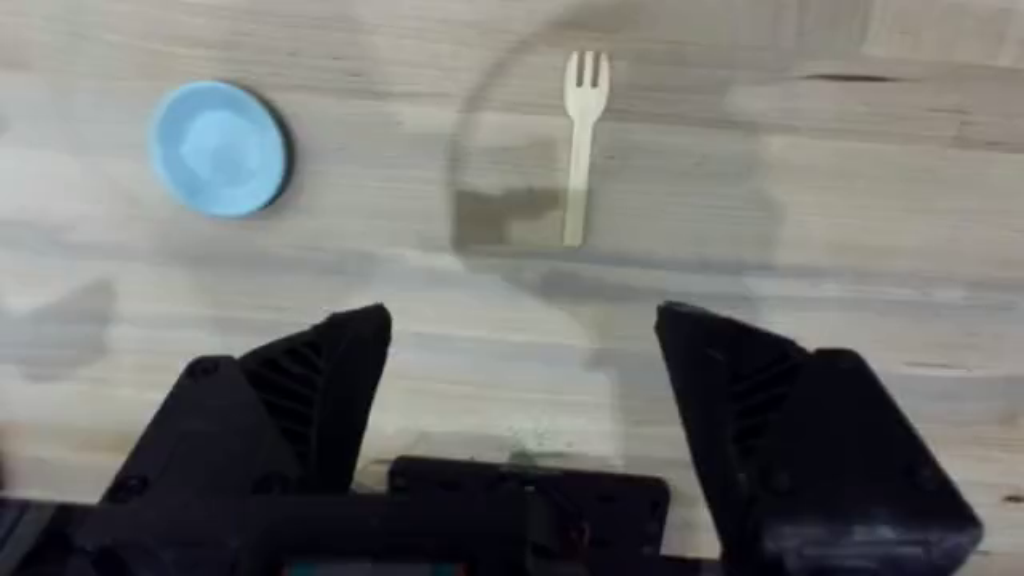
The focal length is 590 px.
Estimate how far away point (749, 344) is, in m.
0.163
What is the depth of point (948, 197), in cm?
34.8
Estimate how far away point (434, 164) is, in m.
0.353
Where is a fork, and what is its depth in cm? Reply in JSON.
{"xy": [588, 74], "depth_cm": 33.1}
